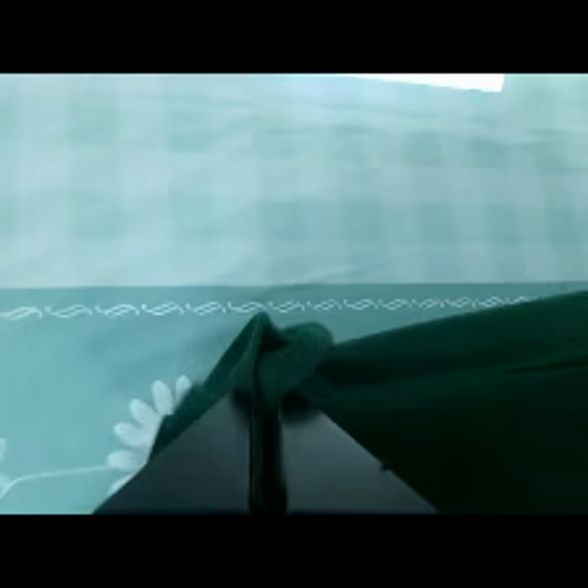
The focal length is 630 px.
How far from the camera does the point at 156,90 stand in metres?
0.542

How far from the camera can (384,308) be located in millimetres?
564

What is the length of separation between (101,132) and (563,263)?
471 millimetres

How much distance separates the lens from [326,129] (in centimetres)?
59.3

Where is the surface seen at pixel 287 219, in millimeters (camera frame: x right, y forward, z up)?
(12, 553, 74)

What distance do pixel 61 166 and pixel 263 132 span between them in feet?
0.590

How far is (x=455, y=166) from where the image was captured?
0.634m

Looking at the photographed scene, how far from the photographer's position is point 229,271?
0.521 metres

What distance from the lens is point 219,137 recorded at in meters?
0.551

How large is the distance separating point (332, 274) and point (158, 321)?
160mm

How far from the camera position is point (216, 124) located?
553mm

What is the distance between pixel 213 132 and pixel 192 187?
58mm

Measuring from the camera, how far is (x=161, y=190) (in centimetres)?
51.9

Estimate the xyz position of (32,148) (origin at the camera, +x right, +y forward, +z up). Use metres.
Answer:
(-0.188, 0.491, 0.122)

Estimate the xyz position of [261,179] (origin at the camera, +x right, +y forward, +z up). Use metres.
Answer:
(-0.011, 0.554, 0.109)

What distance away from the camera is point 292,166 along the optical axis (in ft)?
1.868

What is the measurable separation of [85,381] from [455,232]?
0.372 metres

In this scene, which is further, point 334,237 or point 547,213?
point 547,213

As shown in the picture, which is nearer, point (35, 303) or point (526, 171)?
point (35, 303)

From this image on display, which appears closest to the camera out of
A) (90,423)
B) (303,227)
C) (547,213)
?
(90,423)

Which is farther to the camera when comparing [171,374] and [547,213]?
[547,213]

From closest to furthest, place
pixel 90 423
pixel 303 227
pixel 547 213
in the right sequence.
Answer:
pixel 90 423
pixel 303 227
pixel 547 213

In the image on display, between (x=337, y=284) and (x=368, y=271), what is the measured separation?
3.5 cm
